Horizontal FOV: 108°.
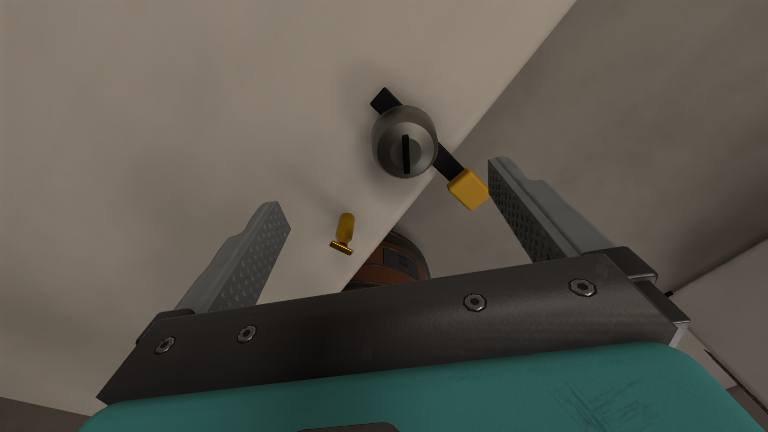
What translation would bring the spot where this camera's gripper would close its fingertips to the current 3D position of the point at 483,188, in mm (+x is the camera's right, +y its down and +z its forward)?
(89, -14, 99)

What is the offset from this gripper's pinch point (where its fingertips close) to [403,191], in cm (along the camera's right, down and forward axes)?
(2.0, -1.3, 12.0)

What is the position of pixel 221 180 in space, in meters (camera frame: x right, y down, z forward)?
(-0.153, -0.033, 0.267)

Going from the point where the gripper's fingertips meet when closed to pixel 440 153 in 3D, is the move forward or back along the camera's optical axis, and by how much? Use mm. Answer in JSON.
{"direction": "forward", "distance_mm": 96}

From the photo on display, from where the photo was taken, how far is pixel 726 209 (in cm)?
122.1

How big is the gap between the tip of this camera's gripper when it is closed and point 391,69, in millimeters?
119

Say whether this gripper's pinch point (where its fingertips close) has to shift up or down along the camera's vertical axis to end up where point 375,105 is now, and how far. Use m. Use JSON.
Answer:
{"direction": "up", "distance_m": 0.077}

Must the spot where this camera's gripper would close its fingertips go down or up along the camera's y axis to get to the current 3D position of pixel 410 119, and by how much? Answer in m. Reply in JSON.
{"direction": "up", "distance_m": 0.060}

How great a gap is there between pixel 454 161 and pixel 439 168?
14 millimetres

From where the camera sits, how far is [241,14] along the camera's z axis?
7.77 inches

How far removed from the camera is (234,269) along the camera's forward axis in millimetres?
109

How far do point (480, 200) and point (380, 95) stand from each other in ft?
0.41

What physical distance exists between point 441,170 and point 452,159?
0.01 metres

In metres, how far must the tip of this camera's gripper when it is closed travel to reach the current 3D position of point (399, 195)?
0.12

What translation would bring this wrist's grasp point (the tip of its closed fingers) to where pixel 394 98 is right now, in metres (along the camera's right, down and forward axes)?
(0.009, -0.082, 0.070)

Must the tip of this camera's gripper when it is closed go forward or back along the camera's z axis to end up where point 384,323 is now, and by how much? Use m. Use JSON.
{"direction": "back", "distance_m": 0.094}

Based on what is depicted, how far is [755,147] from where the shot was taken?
1.07 meters

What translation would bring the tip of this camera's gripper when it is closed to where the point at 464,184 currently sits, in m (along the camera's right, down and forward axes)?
(0.072, -0.017, 0.097)

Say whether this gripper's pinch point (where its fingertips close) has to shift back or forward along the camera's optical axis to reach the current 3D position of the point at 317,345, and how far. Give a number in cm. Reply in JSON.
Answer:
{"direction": "back", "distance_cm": 9.5}

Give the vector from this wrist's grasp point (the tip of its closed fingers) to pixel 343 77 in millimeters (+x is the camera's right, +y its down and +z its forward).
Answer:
(-30, -96, 66)
